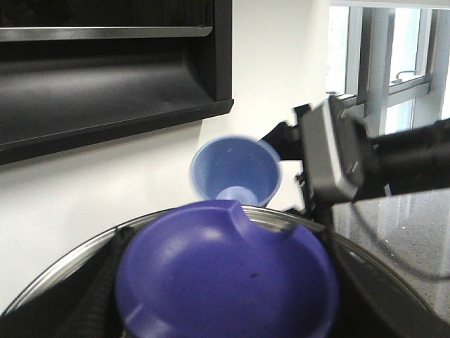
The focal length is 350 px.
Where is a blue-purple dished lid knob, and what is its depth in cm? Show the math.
Pixel: (202, 272)
Edge pixels: (119, 268), (332, 268)
Apparent span = 332 - 119 = 213 px
True span: about 5.0 cm
Depth = focal length * true span / apparent span = 350 * 5.0 / 213 = 8.2 cm
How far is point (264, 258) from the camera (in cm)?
8.9
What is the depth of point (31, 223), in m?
0.438
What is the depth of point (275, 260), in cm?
8.8
